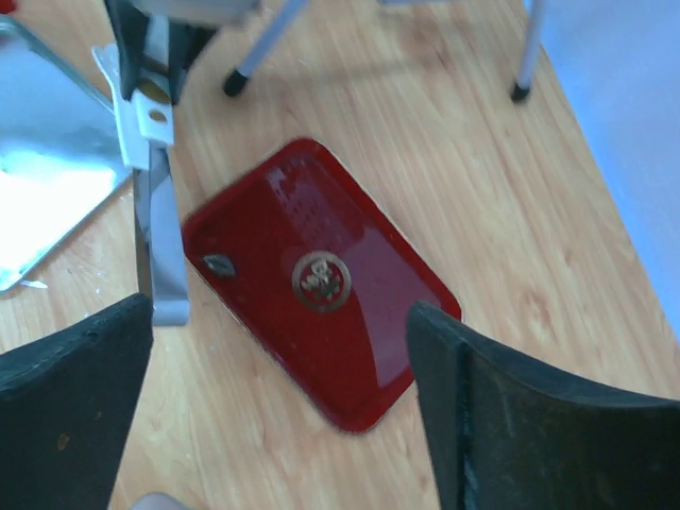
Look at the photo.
how far is the surface at [132, 453] from the surface at [38, 92] in real life
(A) 99.8 cm
(B) 46.3 cm
(C) 68.0 cm
(D) 31.5 cm
D
If I'm looking through this camera, how far away is the surface at [413, 65]?
(A) 31.3 cm
(B) 49.7 cm
B
Which lies at the greater depth: the surface at [275, 204] or the surface at [562, 378]?
(A) the surface at [562, 378]
(B) the surface at [275, 204]
B
Figure out whether the surface at [38, 92] or the surface at [358, 64] is nearer the camera.
(A) the surface at [38, 92]
(B) the surface at [358, 64]
A
Estimate the true distance between the surface at [275, 204] and the surface at [489, 134].
(A) 12.9 cm
(B) 25.3 cm
B
What's the camera's distance to the surface at [132, 453]?
(A) 9.2 cm
(B) 17.9 cm
(C) 34.6 cm
C
Tell me the distance from the viewpoint to the surface at [489, 134].
(A) 96.3 cm
(B) 14.3 cm
(C) 51.0 cm
(D) 27.1 cm
C
I need the actual distance from the surface at [562, 378] to the surface at [413, 65], not the on-screen one.
(A) 103.6 cm
(B) 47.2 cm
B
